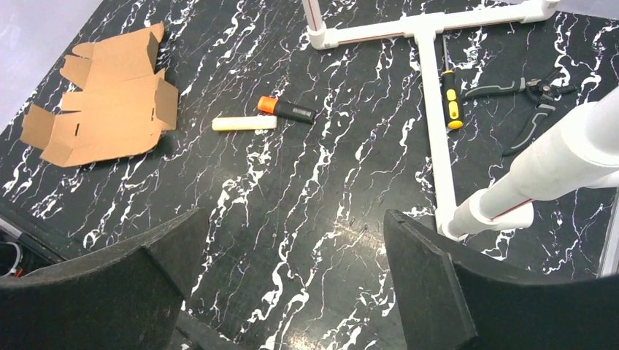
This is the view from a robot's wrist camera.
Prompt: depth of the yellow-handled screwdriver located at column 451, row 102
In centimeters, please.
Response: 48.4

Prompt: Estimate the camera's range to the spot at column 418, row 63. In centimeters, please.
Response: 55.0

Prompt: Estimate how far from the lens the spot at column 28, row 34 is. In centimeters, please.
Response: 71.1

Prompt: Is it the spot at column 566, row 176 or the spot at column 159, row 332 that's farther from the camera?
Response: spot at column 566, row 176

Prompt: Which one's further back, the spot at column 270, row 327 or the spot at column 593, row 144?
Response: spot at column 270, row 327

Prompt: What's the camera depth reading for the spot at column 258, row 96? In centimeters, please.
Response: 59.2

